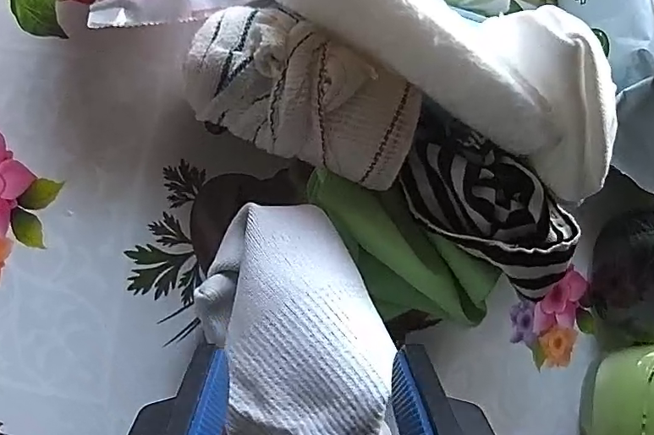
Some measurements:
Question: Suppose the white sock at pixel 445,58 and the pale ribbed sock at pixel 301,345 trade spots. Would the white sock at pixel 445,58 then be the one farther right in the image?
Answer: no

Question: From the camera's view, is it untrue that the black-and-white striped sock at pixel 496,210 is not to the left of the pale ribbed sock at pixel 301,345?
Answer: no

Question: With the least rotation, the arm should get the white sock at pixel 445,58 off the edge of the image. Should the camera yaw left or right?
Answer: left

